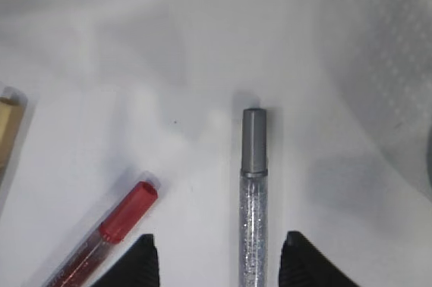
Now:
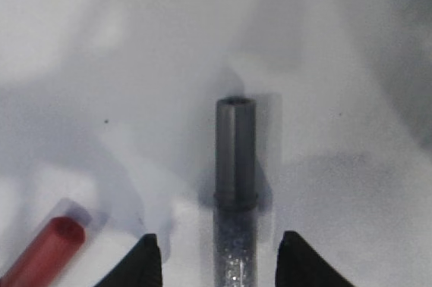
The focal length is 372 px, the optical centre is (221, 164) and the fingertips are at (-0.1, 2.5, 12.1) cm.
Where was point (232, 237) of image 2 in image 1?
[252, 194]
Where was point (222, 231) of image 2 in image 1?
[245, 190]
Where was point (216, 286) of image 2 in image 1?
[239, 228]
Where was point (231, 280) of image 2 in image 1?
[250, 223]
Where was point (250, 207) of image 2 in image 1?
[263, 175]
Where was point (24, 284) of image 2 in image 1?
[119, 223]
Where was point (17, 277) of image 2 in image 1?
[115, 218]
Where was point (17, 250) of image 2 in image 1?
[118, 200]
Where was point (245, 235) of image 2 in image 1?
[260, 194]
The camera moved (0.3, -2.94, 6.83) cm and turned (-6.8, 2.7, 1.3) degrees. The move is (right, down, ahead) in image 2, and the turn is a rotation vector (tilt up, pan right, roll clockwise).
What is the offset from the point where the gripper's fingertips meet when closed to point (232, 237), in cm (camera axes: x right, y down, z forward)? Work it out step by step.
Match in image 1: (252, 194)
Lens distortion: small
Corrected for the turn = (252, 194) rotated by (6.8, -2.7, -1.3) degrees = (235, 149)
Parallax in y = 149 − 237 = -88 px
Pixels from centre = 149 − 164 = -15 px
Depth = (focal length × move down − pixels from centre × move ahead) ÷ parallax = (372 × (-2.94) − (-15) × 6.83) ÷ (-88) = (-1093.68 − (-102.45)) ÷ (-88) = -991.23 ÷ (-88) = 11.3 cm
Right of the camera = (x − centre x) × depth ÷ focal length = (232 − 221) × 11.3 ÷ 372 = 0.3 cm
Down from the camera = (y − centre y) × depth ÷ focal length = (237 − 164) × 11.3 ÷ 372 = 2.2 cm
Offset = (right, down, depth) − fingertips = (0.3, 2.2, 11.3) − (-0.1, 2.5, 12.1) = (0.4, -0.3, -0.8) cm
Would closing now pinch that exact spot? yes
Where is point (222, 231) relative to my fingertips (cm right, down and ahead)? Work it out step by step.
Match in image 1: (245, 190)
Lens distortion: small
Corrected for the turn = (245, 190) rotated by (6.8, -2.7, -1.3) degrees = (227, 145)
Parallax in y = 145 − 231 = -86 px
Pixels from centre = 145 − 164 = -19 px
Depth = (focal length × move down − pixels from centre × move ahead) ÷ parallax = (372 × (-2.94) − (-19) × 6.83) ÷ (-86) = (-1093.68 − (-129.77)) ÷ (-86) = -963.91 ÷ (-86) = 11.2 cm
Right of the camera = (x − centre x) × depth ÷ focal length = (222 − 221) × 11.2 ÷ 372 = 0.0 cm
Down from the camera = (y − centre y) × depth ÷ focal length = (231 − 164) × 11.2 ÷ 372 = 2.0 cm
Offset = (right, down, depth) − fingertips = (0.0, 2.0, 11.2) − (-0.1, 2.5, 12.1) = (0.1, -0.5, -0.9) cm
Would closing now pinch that exact spot? yes
